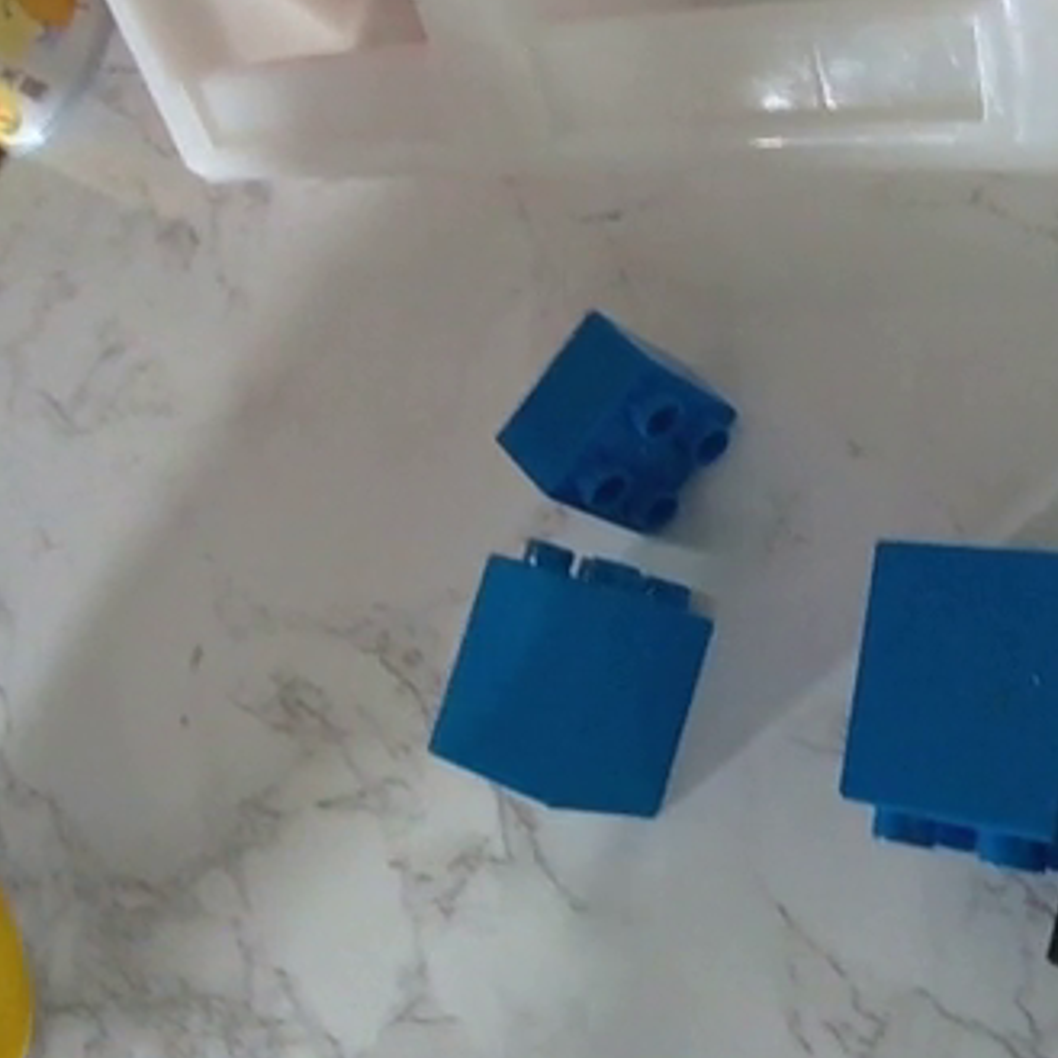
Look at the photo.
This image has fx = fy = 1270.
Give me the direct distance from the blue lego at (x=1001, y=654) to the blue block at (x=622, y=422). Roughly is fine. Estimated: 8cm.
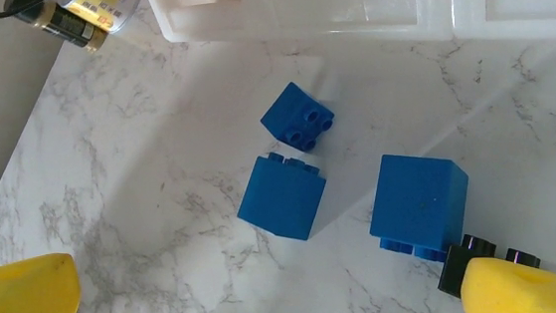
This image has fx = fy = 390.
Give me the direct distance from the blue block at (x=282, y=196) to the blue lego at (x=422, y=191). Roughly is fine. Estimated: 8cm.
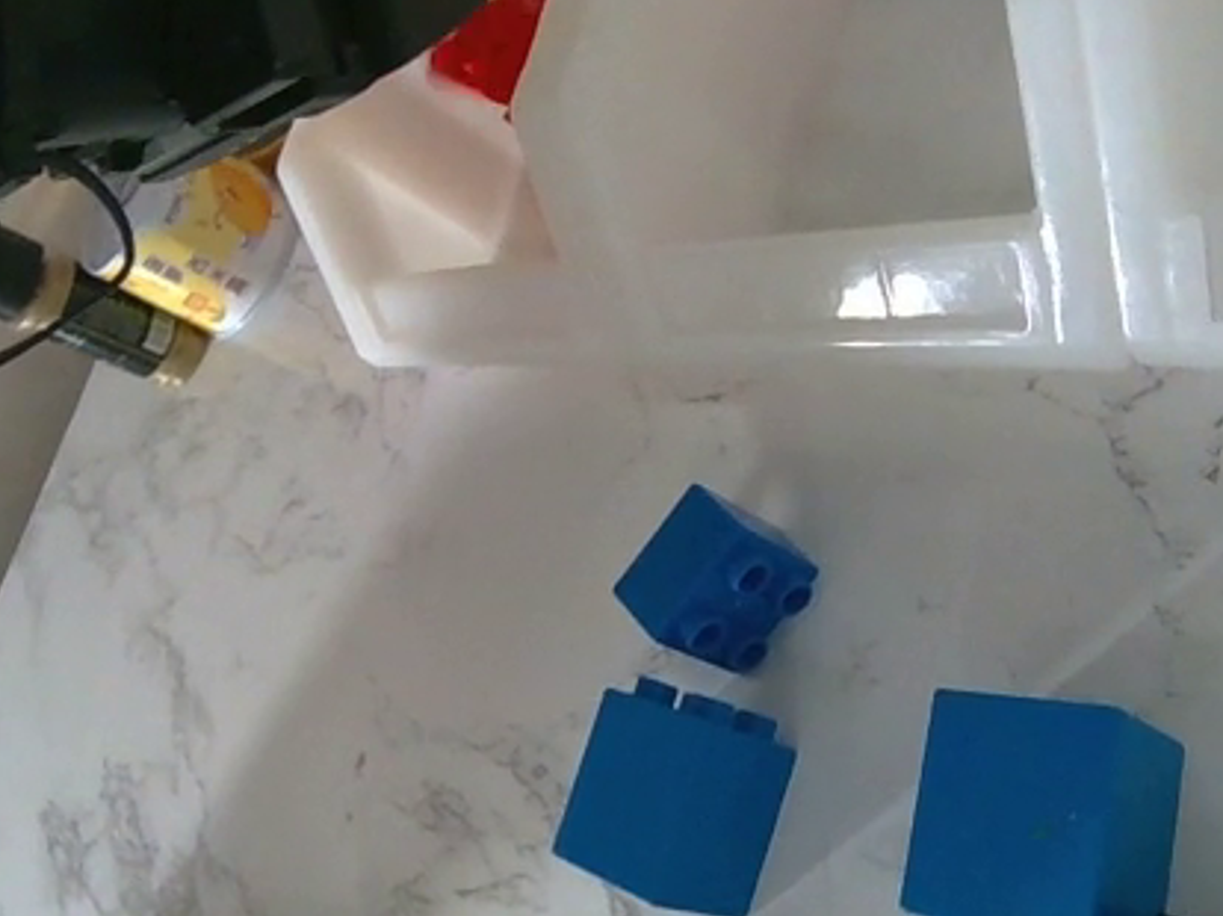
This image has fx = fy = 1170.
Give me the direct distance from the blue lego at (x=1044, y=834) to the blue block at (x=675, y=799). Roughly is fine. Estimated: 7cm.
